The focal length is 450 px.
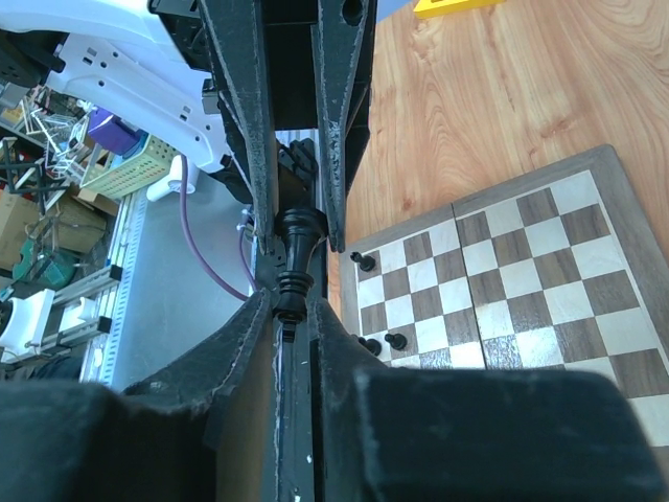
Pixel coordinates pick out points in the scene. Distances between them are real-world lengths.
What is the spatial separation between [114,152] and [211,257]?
475 mm

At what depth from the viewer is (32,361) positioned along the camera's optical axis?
0.974m

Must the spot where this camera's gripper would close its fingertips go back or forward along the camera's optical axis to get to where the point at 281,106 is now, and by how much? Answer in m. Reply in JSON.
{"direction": "forward", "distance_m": 0.047}

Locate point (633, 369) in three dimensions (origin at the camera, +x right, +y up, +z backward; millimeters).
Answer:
(210, -83, -326)

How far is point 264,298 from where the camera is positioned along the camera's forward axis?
138 mm

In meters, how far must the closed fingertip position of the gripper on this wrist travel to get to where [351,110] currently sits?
0.081

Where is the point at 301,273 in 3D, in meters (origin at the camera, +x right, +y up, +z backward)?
(-0.011, -0.007, -0.146)

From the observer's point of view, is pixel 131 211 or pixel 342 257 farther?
pixel 131 211

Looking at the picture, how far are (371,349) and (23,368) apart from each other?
38.45 inches

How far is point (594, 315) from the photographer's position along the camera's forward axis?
1.159 feet

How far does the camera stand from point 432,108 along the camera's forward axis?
1.855 ft

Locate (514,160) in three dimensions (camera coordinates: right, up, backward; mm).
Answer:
(184, 93, -471)

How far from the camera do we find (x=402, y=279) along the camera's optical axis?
466mm

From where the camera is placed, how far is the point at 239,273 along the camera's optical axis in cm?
66.5

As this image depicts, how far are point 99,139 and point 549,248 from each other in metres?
0.947

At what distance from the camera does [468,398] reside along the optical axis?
0.034 metres

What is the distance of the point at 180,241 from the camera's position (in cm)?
80.4

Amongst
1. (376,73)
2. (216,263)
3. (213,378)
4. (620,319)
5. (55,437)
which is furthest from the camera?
(216,263)

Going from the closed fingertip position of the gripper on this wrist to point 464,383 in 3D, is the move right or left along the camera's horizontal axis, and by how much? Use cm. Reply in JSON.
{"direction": "right", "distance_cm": 2.5}

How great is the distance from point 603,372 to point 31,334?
3.519 feet

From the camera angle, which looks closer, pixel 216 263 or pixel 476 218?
pixel 476 218

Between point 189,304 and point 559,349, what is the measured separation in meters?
0.542

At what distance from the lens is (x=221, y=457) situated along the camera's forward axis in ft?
0.196

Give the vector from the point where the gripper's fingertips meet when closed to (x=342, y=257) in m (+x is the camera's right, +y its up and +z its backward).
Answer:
(0.023, 0.009, -0.378)

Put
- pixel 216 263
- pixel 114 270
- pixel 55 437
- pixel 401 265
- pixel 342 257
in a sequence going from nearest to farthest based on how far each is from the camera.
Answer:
pixel 55 437
pixel 401 265
pixel 342 257
pixel 216 263
pixel 114 270

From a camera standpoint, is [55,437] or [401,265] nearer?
[55,437]

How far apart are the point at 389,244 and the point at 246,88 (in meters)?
0.356
